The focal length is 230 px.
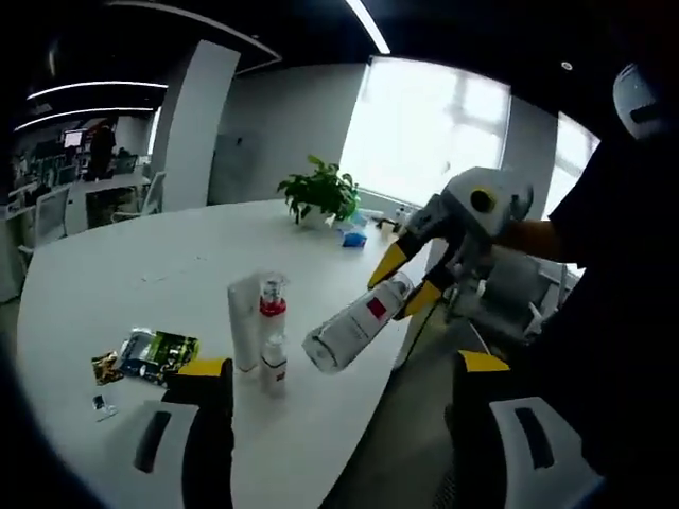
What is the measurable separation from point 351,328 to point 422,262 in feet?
3.279

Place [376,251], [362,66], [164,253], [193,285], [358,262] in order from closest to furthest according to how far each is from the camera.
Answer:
[193,285]
[164,253]
[358,262]
[376,251]
[362,66]

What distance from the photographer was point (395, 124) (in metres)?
2.206

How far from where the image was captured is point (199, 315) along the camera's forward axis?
38.7cm

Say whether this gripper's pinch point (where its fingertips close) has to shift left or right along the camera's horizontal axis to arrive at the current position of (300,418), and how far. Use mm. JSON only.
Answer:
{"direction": "left", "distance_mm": 60}

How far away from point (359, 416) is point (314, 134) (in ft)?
9.536

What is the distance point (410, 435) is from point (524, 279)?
5.890 feet

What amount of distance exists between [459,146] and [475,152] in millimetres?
186

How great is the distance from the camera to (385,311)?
0.519 feet

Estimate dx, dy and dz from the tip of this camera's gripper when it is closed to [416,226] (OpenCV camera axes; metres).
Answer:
(0.076, -0.078, 0.093)

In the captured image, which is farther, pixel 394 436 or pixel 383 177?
pixel 383 177

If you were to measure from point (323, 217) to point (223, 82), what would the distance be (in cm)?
280.2

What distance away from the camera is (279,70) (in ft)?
8.112

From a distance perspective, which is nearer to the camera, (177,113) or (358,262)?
(358,262)

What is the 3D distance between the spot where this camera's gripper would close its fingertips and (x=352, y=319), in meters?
0.017

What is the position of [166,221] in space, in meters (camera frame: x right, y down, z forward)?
(-0.802, -0.149, 0.772)

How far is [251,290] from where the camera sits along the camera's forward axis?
0.829 ft

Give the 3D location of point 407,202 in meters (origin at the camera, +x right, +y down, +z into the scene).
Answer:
(0.712, -0.576, 2.373)

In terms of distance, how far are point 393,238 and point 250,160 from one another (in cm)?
268.3

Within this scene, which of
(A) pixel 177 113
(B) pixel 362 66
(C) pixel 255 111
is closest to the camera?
(A) pixel 177 113

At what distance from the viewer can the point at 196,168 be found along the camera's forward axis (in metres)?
2.386

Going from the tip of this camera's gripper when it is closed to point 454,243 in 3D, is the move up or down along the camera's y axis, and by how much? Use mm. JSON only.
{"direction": "up", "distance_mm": 62}

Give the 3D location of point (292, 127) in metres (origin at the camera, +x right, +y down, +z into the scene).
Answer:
(-0.692, -1.701, 2.630)

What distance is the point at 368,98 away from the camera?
2232mm

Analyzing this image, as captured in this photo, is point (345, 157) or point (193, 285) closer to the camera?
point (193, 285)

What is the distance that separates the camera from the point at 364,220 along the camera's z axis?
4.774 feet

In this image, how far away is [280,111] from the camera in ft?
8.634
